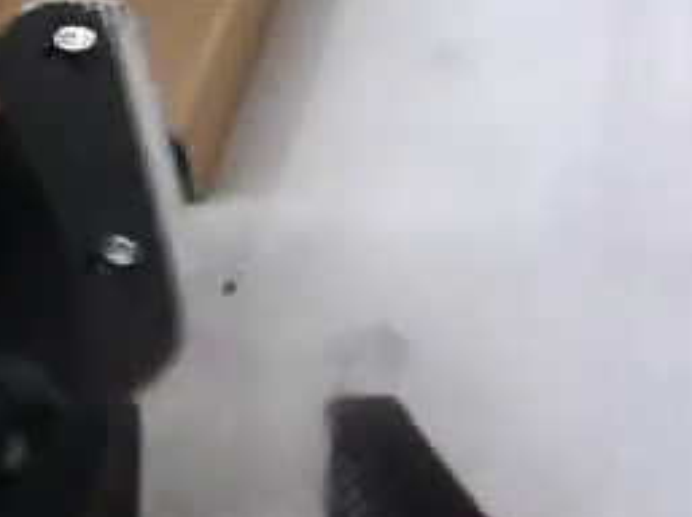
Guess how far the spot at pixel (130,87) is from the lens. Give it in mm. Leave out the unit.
202
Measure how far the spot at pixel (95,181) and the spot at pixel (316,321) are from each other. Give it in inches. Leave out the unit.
7.2
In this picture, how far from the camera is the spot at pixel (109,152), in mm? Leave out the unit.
200
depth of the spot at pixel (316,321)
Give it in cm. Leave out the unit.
37.6
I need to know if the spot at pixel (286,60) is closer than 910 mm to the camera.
yes
